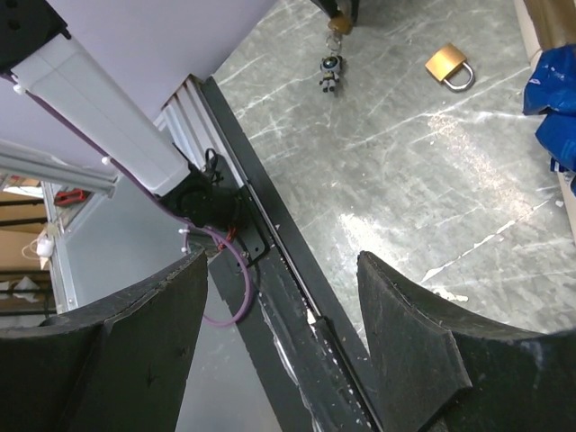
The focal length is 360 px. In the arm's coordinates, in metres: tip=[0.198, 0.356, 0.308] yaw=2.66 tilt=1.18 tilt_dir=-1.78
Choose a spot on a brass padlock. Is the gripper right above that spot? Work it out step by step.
Brass padlock: pixel (448, 60)
Spot straight below the gripper: (437, 281)
Offset right in the image: about 0.038 m
Offset up in the image: about 0.252 m
Image right, in the arm's axes = (cos(yaw), sin(yaw)) = (cos(2.66), sin(2.66)) = (-0.886, 0.463)
Image up, in the arm's axes = (-sin(yaw), cos(yaw)) = (-0.463, -0.886)
Move = offset right * image right + offset up * image up = 0.038 * (-0.886, 0.463) + 0.252 * (-0.463, -0.886) = (-0.150, -0.206) m
Target = tip + move = (0.198, 0.356) + (-0.150, -0.206) = (0.048, 0.150) m
Distance to move = sqrt((-0.150)^2 + (-0.206)^2) = 0.255 m
Lined up (within 0.02 m)? 0.255 >= 0.02, so no
